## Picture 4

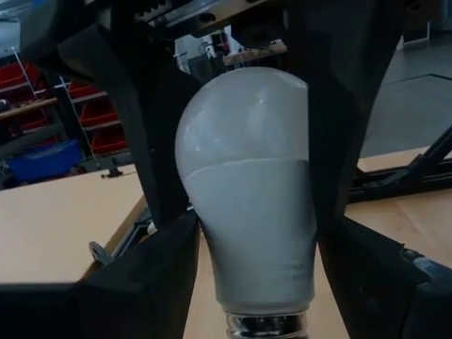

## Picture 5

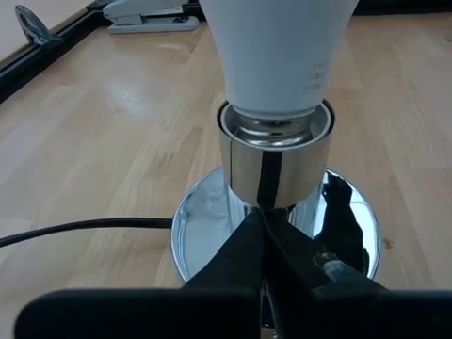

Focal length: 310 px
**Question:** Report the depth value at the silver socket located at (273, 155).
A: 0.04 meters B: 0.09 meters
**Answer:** B: 0.09 meters

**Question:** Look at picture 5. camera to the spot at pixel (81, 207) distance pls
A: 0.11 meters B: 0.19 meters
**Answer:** B: 0.19 meters

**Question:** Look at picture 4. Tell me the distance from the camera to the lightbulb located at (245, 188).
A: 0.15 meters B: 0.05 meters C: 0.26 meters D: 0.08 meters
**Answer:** D: 0.08 meters

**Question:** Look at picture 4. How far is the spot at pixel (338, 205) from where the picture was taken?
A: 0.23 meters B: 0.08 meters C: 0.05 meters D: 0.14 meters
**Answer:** B: 0.08 meters

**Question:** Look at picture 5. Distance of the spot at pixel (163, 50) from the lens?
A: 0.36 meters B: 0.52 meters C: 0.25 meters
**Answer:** A: 0.36 meters

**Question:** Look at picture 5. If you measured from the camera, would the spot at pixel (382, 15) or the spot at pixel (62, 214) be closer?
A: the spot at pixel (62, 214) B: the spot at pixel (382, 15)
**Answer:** A: the spot at pixel (62, 214)

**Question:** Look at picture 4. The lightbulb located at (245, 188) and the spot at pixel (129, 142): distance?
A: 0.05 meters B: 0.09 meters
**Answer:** A: 0.05 meters

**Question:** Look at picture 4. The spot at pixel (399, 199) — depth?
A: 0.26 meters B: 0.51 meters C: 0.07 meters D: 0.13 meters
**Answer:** B: 0.51 meters

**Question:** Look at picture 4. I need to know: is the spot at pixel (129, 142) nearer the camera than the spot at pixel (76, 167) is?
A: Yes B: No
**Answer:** A: Yes

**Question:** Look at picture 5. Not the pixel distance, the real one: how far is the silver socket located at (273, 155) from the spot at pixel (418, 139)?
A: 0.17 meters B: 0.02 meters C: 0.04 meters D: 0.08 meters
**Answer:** A: 0.17 meters

